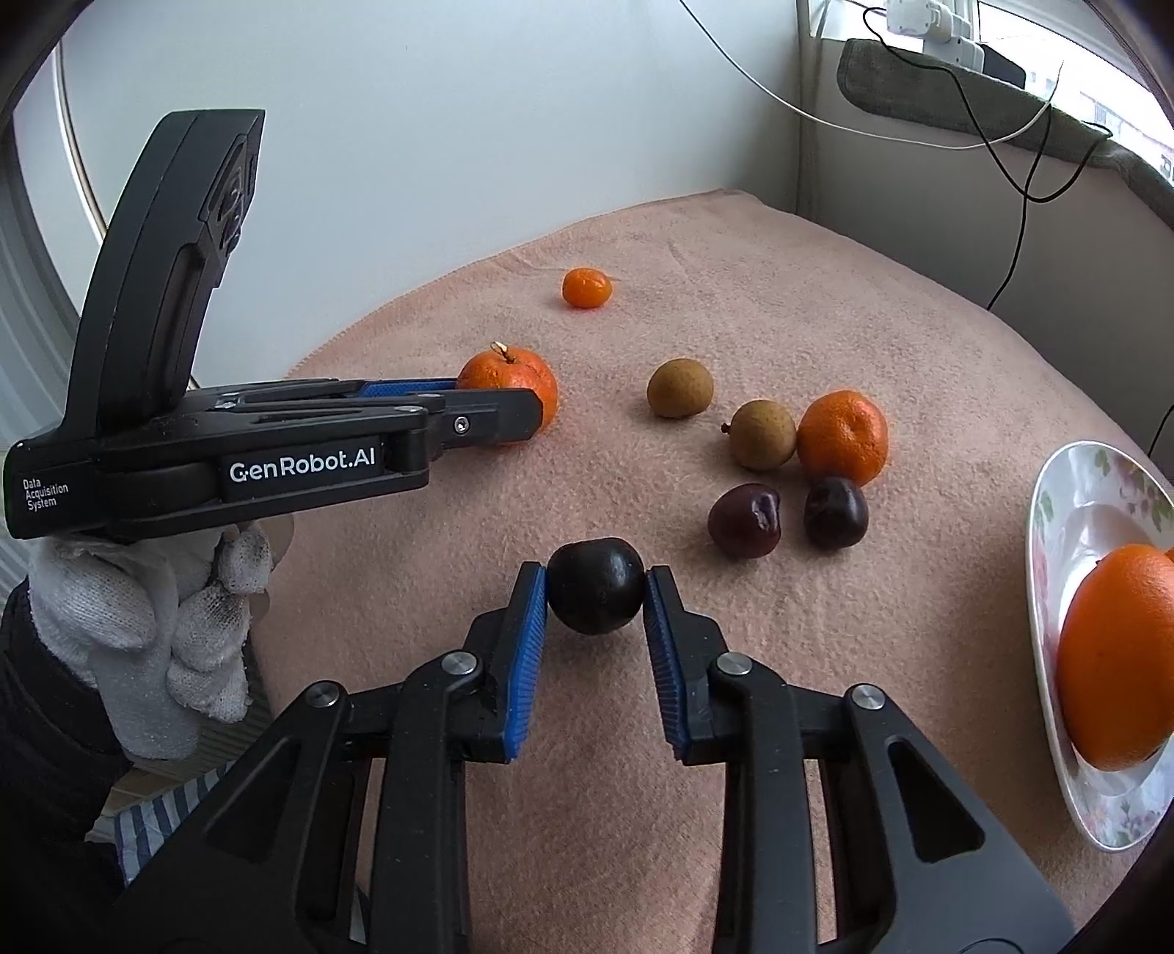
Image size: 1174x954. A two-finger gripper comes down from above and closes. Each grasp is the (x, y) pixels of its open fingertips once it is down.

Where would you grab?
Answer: [[696, 462], [805, 612]]

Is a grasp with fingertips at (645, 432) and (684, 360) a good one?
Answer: Yes

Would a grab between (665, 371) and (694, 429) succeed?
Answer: Yes

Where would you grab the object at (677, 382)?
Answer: [[667, 357], [687, 448]]

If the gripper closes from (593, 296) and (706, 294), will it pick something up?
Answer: No

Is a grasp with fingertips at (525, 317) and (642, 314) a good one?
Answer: No

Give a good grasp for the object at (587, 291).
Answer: [[535, 295], [642, 288]]

